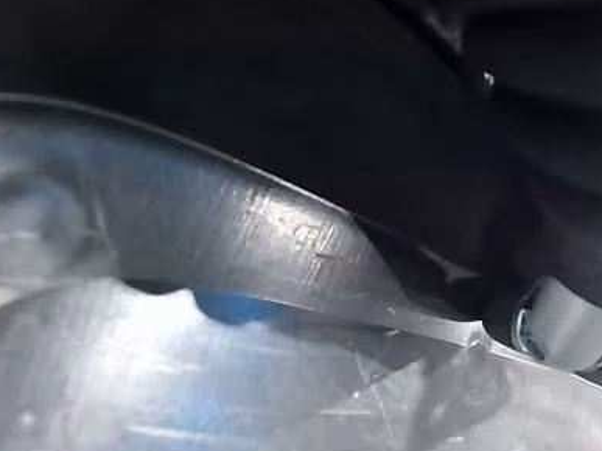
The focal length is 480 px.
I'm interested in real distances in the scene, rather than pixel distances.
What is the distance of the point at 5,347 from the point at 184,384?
0.111 ft

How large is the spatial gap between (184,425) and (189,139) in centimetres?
6.4

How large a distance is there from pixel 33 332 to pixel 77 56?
0.175ft

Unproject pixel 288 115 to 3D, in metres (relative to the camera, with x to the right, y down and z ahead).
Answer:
(-0.002, -0.024, 0.114)

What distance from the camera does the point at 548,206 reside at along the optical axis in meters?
0.106

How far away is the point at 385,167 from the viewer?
0.120 metres

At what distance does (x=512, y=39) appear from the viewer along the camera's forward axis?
82 mm

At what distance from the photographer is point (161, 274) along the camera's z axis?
0.114m

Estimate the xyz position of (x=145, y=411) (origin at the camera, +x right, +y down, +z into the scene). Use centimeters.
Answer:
(-3.3, 4.0, 10.5)

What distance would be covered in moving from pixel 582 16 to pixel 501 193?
0.051 meters

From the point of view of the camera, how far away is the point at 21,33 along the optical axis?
10.0 centimetres

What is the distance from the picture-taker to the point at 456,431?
0.430 ft

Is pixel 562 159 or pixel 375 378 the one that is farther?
pixel 375 378

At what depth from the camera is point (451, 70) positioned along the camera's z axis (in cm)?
10.4

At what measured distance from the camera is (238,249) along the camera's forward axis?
4.72 inches

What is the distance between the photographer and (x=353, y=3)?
9.4 centimetres

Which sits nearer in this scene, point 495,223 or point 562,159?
point 562,159

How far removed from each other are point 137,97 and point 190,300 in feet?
0.146

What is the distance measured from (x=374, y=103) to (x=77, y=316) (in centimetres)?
7.6

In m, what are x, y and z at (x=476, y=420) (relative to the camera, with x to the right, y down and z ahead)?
(0.053, 0.059, 0.136)
